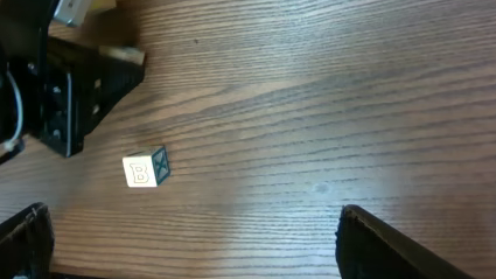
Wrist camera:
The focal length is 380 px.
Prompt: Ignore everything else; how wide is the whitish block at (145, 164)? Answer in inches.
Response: 1.6 inches.

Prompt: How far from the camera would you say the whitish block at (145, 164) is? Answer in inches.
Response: 13.4 inches.

